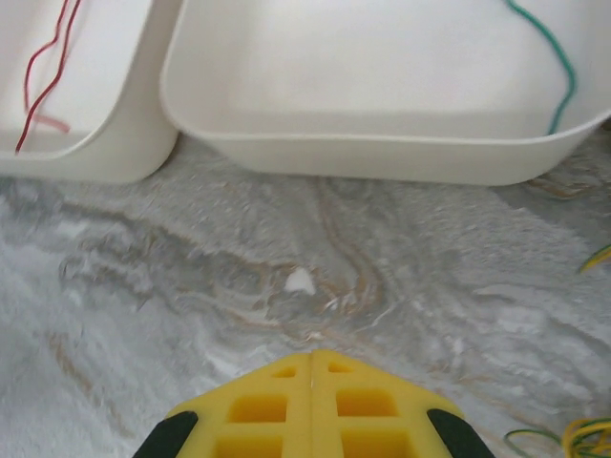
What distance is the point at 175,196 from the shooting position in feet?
1.006

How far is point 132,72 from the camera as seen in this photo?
249 millimetres

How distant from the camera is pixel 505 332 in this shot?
20.7 centimetres

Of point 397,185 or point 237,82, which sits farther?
point 237,82

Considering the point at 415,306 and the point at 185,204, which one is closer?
the point at 415,306

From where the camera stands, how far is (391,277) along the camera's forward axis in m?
0.235

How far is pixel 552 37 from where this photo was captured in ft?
0.780

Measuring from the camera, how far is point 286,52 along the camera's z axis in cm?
30.4

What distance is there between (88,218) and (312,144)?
24.1 cm

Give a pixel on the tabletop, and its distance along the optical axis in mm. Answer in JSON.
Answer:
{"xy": [190, 287], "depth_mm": 279}

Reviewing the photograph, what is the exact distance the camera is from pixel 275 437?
0.191ft

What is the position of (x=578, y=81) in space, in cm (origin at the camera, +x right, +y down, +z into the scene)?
(16.2, -8.9, 22.1)

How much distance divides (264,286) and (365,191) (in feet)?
0.314

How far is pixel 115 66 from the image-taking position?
1.208ft

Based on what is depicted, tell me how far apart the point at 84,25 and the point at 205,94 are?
0.252 meters

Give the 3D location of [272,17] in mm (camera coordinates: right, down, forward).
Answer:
(-29, -181, 317)

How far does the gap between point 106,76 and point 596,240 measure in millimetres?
426

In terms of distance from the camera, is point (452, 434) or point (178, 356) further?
point (178, 356)
